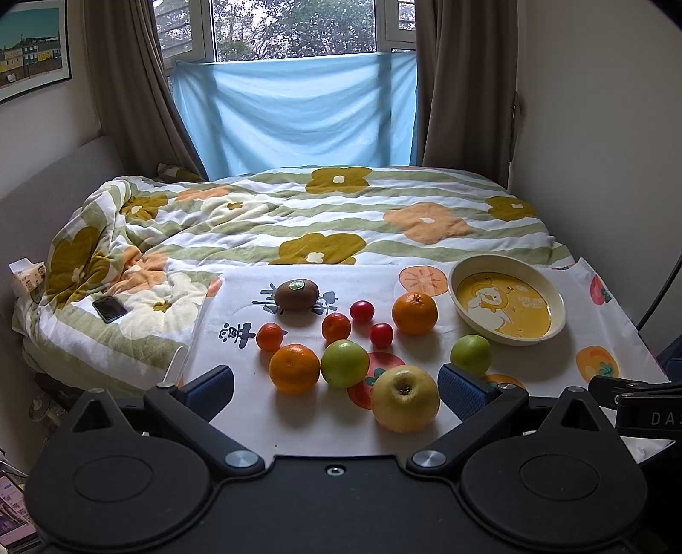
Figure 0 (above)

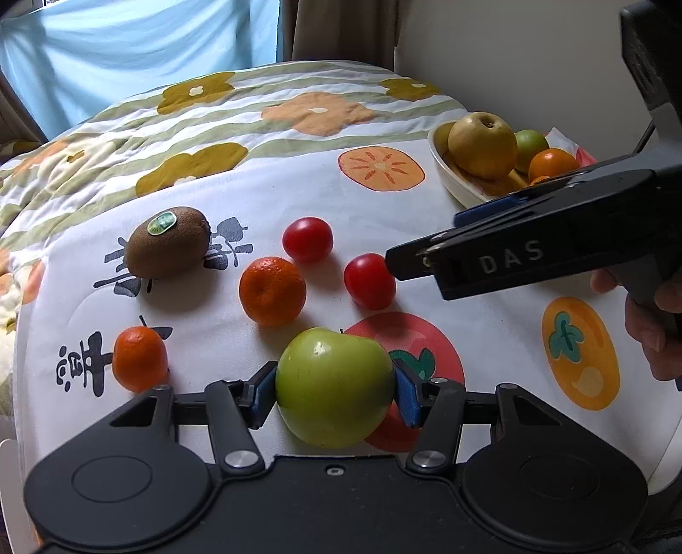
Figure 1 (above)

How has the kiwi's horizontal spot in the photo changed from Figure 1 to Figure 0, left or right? right
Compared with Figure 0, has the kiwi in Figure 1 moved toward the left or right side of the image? left
